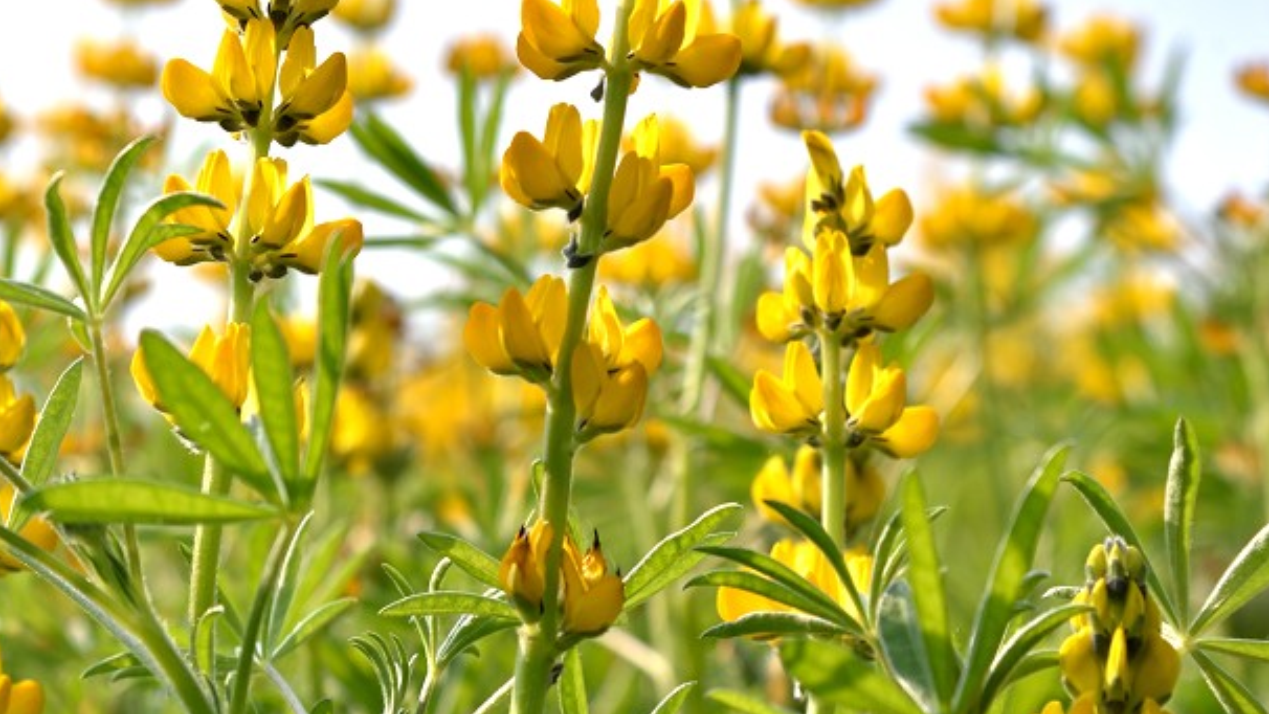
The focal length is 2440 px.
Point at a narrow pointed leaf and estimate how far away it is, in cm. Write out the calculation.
Position in the image: (1180, 514)
Edges: (1177, 614), (1184, 417)
Size in the image = sqrt((1184 - 1177)**2 + (614 - 417)**2) = 197 px
Real size ~ 3.2 cm
Distance = focal length * real size / size in the image = 2440 * 3.2 / 197 = 39.6 cm
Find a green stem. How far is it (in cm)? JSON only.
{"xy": [568, 348], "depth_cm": 37.7}
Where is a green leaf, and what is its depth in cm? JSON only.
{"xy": [1006, 587], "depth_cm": 36.5}
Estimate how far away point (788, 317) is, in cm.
42.7
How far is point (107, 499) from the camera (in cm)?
33.5
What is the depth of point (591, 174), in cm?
38.4
